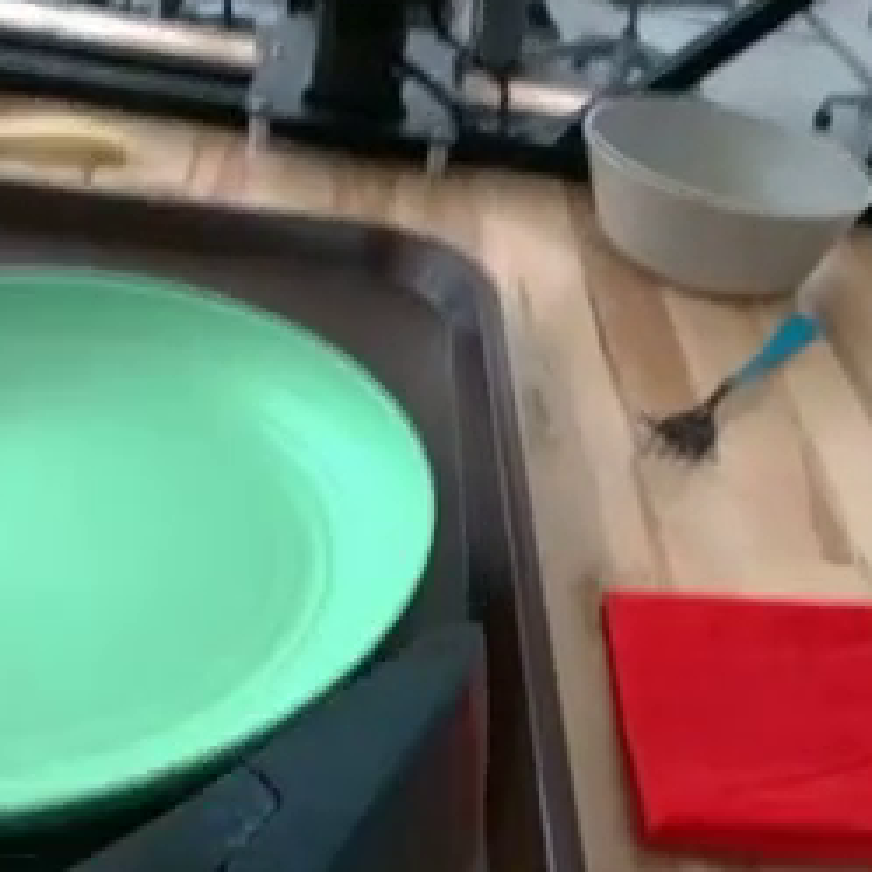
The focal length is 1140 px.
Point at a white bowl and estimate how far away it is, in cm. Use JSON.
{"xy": [716, 204], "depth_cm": 61.6}
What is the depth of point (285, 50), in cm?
79.5
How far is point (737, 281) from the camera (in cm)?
65.4
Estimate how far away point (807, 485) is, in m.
0.522
